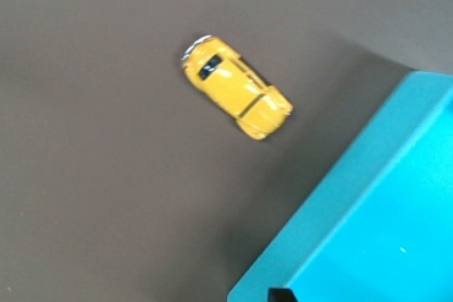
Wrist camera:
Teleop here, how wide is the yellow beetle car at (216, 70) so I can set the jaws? 44 mm
